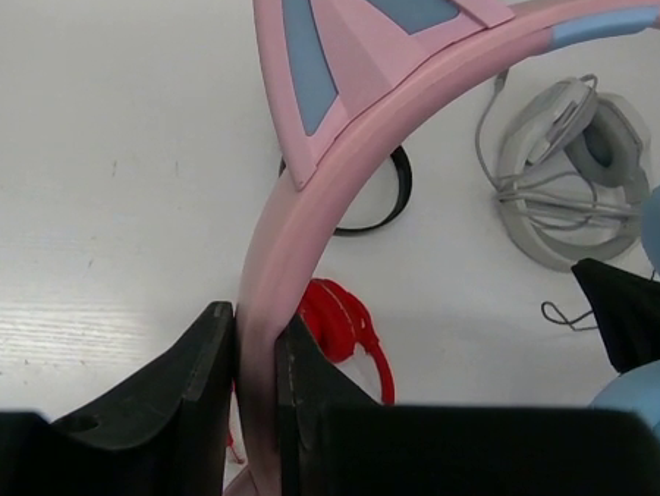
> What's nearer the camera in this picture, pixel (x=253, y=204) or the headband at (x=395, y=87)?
The headband at (x=395, y=87)
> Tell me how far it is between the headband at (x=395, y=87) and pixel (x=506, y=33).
2.2 cm
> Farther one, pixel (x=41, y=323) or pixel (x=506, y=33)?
Pixel (x=41, y=323)
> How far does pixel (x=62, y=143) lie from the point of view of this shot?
56.8 cm
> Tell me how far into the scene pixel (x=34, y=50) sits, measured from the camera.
57.7 cm
